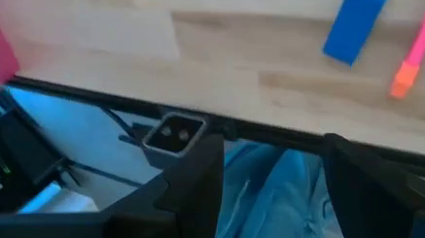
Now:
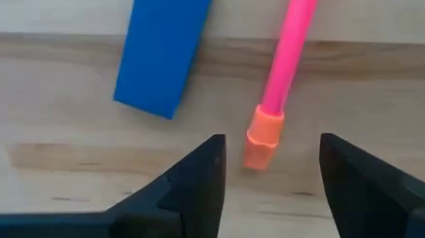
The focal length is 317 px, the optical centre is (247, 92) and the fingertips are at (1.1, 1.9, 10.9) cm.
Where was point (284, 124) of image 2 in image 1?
[418, 72]
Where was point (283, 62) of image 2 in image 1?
[423, 37]
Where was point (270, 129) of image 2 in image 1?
[410, 75]
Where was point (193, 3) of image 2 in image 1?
[374, 4]
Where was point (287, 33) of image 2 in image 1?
out of view
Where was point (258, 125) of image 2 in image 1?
[403, 72]
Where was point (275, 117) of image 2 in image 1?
[414, 67]
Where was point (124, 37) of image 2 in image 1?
[333, 21]
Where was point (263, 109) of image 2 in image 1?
[407, 63]
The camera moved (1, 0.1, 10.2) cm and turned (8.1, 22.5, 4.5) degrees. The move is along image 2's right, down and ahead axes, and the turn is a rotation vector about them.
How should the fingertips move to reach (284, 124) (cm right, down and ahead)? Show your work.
Match in image 1: (418, 72)
Lens distortion: small
With the camera's turn undone = (418, 72) rotated by (-8.1, -22.5, -4.5) degrees = (279, 110)
Parallax in y = 110 - 124 = -14 px
Pixels from centre = 110 - 92 = 18 px
Depth = (focal length * move down - pixels from centre * move ahead) / parallax = (317 * 0.1 - 18 * 10.2) / (-14) = (31.7 - 183.6) / (-14) = -151.9 / (-14) = 10.8 cm
Right of the camera = (x - centre x) * depth / focal length = (284 - 247) * 10.8 / 317 = 1.3 cm
Down from the camera = (y - centre y) * depth / focal length = (124 - 92) * 10.8 / 317 = 1.1 cm
From the fingertips = (right, down, depth) - fingertips = (1.3, 1.1, 10.8) - (1.1, 1.9, 10.9) = (0.2, -0.8, -0.1) cm
Would the fingertips close on that exact spot? yes
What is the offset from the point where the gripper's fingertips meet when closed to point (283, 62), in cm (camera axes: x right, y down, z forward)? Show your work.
Match in image 1: (423, 37)
Lens distortion: small
With the camera's turn undone = (423, 37) rotated by (-8.1, -22.5, -4.5) degrees = (279, 79)
Parallax in y = 79 - 62 = 17 px
Pixels from centre = 79 - 92 = -13 px
Depth = (focal length * move down - pixels from centre * move ahead) / parallax = (317 * 0.1 - (-13) * 10.2) / 17 = (31.7 - (-132.6)) / 17 = 164.3 / 17 = 9.7 cm
Right of the camera = (x - centre x) * depth / focal length = (283 - 247) * 9.7 / 317 = 1.1 cm
Down from the camera = (y - centre y) * depth / focal length = (62 - 92) * 9.7 / 317 = -0.9 cm
From the fingertips = (right, down, depth) - fingertips = (1.1, -0.9, 9.7) - (1.1, 1.9, 10.9) = (0.0, -2.8, -1.2) cm
Would the fingertips close on that exact spot? no
